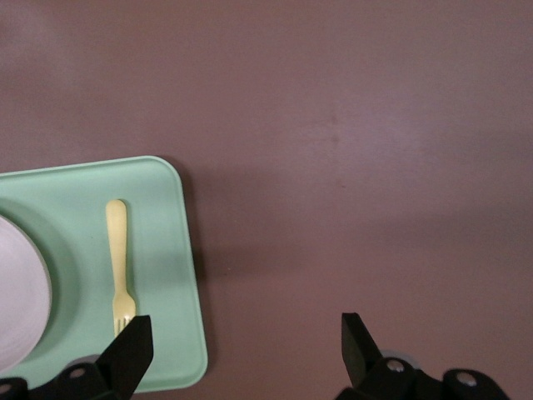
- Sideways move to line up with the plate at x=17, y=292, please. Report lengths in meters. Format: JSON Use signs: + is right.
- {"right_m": -0.271}
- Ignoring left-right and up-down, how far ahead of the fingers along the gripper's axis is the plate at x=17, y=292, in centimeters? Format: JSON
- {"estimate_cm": 19.3}
